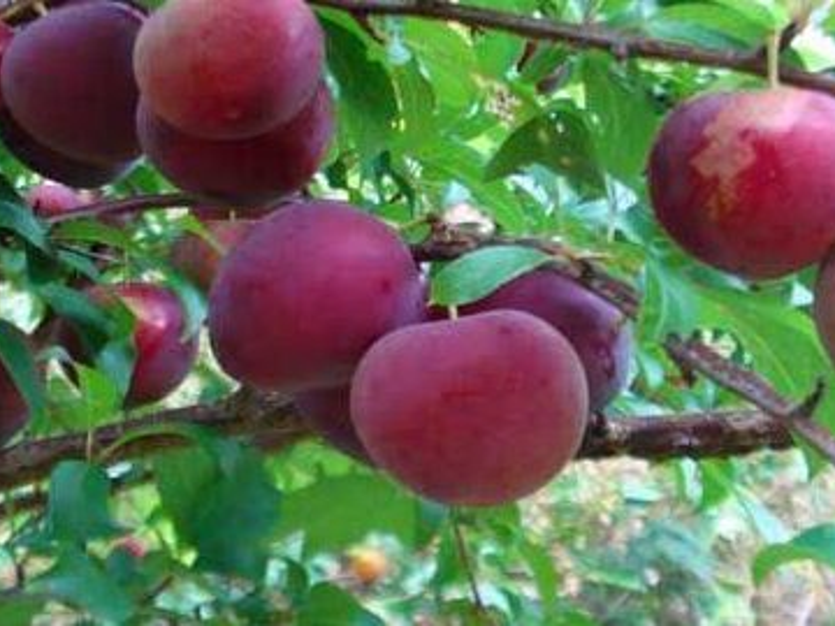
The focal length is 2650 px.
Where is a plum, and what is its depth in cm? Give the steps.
Location: (472, 406)
Endpoints: (351, 411), (585, 402)
Size in the image = √((585 − 351)² + (411 − 402)²) = 234 px
True size ≈ 4.5 cm
Depth = focal length × true size ÷ size in the image = 2650 × 4.5 ÷ 234 = 51.0 cm
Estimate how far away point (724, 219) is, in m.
0.482
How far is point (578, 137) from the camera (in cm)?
60.2
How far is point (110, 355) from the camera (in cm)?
65.6
